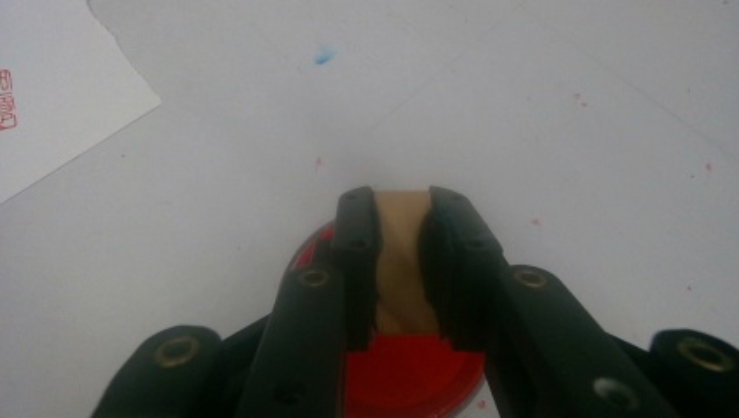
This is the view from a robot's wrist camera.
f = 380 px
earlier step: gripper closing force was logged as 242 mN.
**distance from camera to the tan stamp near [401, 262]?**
95 mm

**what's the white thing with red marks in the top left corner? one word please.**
paper

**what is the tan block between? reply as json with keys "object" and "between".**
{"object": "tan block", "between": "gripper fingers"}

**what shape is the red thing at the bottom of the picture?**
it's round, like a disc.

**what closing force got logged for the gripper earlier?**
the logged closing force was 242 mN.

